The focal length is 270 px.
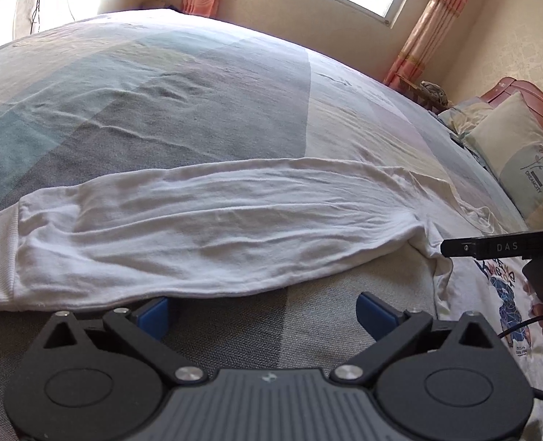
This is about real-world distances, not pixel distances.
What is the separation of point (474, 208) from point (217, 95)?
1.688ft

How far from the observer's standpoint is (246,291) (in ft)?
0.52

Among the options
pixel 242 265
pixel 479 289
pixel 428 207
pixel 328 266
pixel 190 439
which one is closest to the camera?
pixel 190 439

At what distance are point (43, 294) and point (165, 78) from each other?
0.36 meters

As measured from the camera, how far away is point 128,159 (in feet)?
0.68

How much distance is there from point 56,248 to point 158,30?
0.75 meters

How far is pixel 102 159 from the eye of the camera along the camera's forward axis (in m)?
0.20

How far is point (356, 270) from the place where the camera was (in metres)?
0.21

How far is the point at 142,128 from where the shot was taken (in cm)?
24.6

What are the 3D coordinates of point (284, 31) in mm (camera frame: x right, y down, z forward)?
(119, -1656, 1949)

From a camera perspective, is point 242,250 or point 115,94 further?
point 115,94

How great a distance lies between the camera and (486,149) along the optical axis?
2.950ft

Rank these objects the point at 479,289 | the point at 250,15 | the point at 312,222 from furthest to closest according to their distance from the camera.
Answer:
the point at 250,15 → the point at 479,289 → the point at 312,222

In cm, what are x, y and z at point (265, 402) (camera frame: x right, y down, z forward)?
(-0.1, 4.0, 5.0)

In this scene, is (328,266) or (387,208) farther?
(387,208)

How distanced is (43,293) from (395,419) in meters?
0.16

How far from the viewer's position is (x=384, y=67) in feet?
6.68

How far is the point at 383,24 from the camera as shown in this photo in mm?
1783

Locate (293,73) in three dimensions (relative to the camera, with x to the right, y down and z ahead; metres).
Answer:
(0.054, -0.351, 0.580)

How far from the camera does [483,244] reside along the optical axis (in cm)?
18.6

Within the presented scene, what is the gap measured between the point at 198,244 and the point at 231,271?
0.03 metres

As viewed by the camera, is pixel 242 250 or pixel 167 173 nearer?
pixel 242 250

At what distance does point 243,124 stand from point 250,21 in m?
2.29
